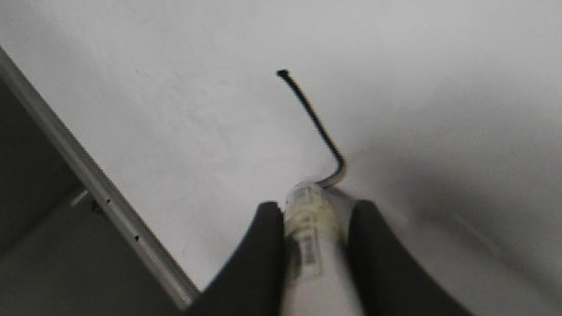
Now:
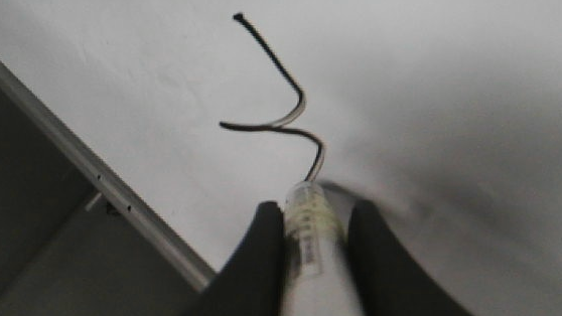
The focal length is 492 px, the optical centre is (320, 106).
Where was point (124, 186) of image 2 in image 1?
[135, 216]
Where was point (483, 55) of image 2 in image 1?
[539, 166]
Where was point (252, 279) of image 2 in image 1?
on the gripper
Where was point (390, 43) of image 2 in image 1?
[441, 134]
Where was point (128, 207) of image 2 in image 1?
[136, 238]
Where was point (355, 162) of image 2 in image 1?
hidden
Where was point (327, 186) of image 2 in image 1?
hidden
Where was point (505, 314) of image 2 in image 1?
out of view
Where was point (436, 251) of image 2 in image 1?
out of view
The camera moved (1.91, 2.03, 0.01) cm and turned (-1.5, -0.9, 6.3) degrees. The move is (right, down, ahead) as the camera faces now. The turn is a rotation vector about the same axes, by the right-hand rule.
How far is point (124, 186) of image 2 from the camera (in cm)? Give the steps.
Match in image 1: (135, 216)
Lens distortion: small
Corrected for the turn = (135, 216) rotated by (1.5, 0.9, -6.3) degrees = (157, 221)
Disparity in y = 221 − 186 = 35 px
Pixels from centre = 221 − 106 = 115 px
Depth = (focal length × move down − pixels from centre × move ahead) / disparity = (492 × 2.03 − 115 × 0.01) / 35 = (998.76 − 1.15) / 35 = 997.61 / 35 = 28.5 cm
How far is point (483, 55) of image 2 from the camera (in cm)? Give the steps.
Match in image 1: (539, 166)
Lens distortion: small
Corrected for the turn = (539, 166) rotated by (1.5, 0.9, -6.3) degrees = (552, 128)
Disparity in y = 128 − 55 = 73 px
Pixels from centre = 128 − 106 = 22 px
Depth = (focal length × move down − pixels from centre × move ahead) / disparity = (492 × 2.03 − 22 × 0.01) / 73 = (998.76 − 0.22) / 73 = 998.54 / 73 = 13.7 cm
